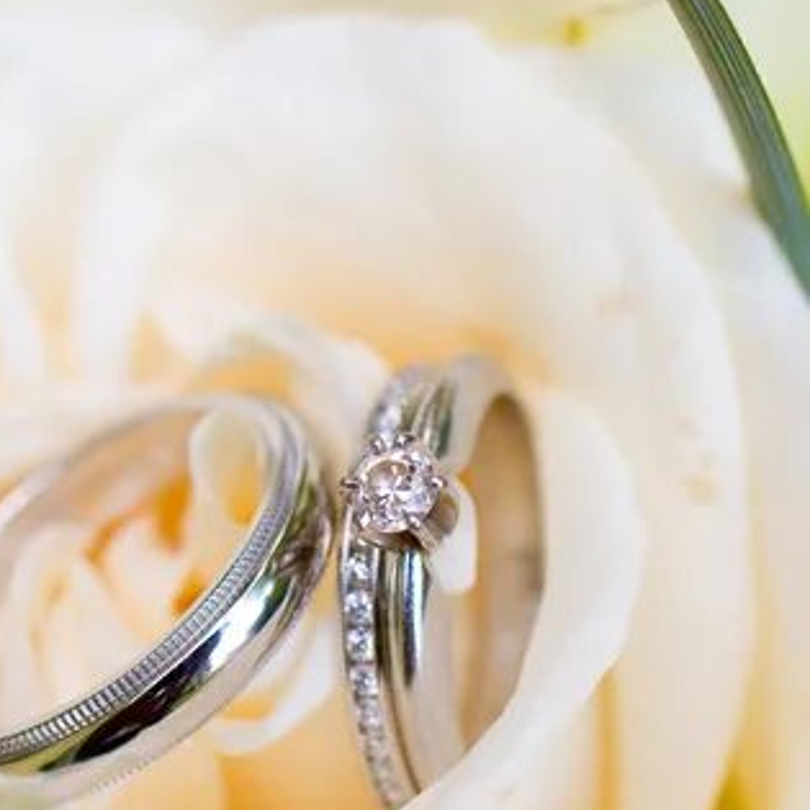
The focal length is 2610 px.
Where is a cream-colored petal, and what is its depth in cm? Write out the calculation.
Location: (489, 276)
Edges: (273, 29), (744, 685)
Apparent size = √((744 - 273)² + (685 - 29)²) = 808 px
Actual size ≈ 3.5 cm
Depth = focal length × actual size / apparent size = 2610 × 3.5 / 808 = 11.3 cm
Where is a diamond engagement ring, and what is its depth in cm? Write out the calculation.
Location: (433, 551)
Edges: (397, 808), (469, 356)
Apparent size = √((469 - 397)² + (808 - 356)²) = 458 px
Actual size ≈ 2.0 cm
Depth = focal length × actual size / apparent size = 2610 × 2.0 / 458 = 11.4 cm
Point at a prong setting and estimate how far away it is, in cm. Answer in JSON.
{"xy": [392, 487], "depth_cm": 11.1}
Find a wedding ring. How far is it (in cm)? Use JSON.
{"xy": [171, 662], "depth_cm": 10.9}
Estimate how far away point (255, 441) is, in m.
0.115
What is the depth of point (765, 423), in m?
0.103
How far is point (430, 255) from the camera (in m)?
0.117
